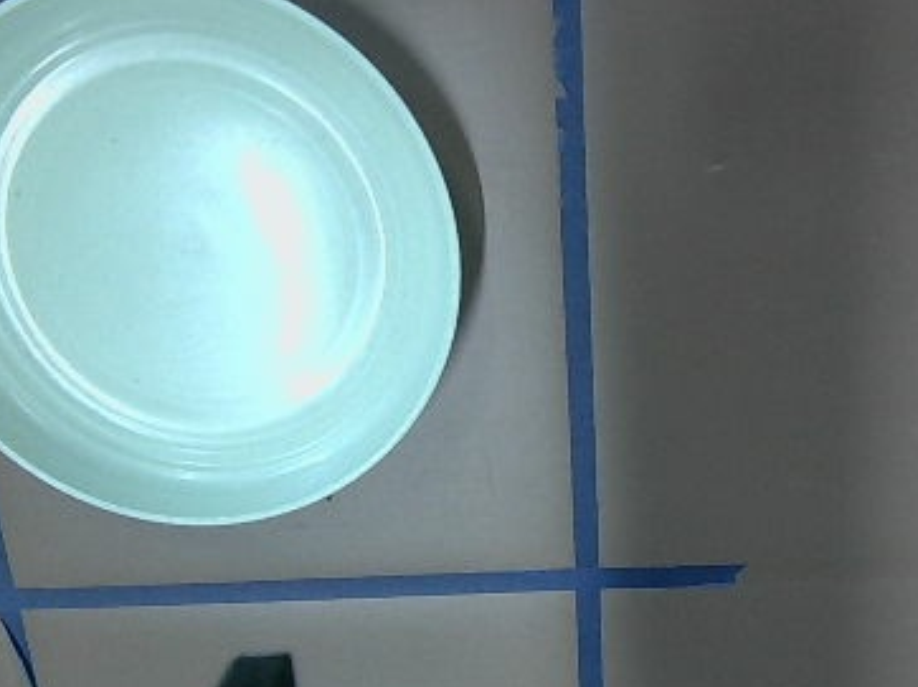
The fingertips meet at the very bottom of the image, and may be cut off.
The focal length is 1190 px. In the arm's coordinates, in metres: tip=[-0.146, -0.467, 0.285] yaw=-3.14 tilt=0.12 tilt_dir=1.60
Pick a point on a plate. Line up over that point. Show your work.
Plate: at (171, 224)
Spot straight below the gripper: (609, 245)
Error right in the picture: about -0.156 m
Error up in the picture: about 0.011 m
Picture right, in the arm's axes = (cos(yaw), sin(yaw)) = (cos(-3.14), sin(-3.14)) = (-1.000, -0.002)
Picture up, in the arm's axes = (-sin(yaw), cos(yaw)) = (0.002, -1.000)
Move = error right * picture right + error up * picture up = -0.156 * (-1.000, -0.002) + 0.011 * (0.002, -1.000) = (0.156, -0.011) m
Goal = tip + move = (-0.146, -0.467) + (0.156, -0.011) = (0.010, -0.478) m
Distance to move = sqrt(0.156^2 + (-0.011)^2) = 0.156 m
Lined up to begin with (within 0.02 m)? 0.156 >= 0.02, so no
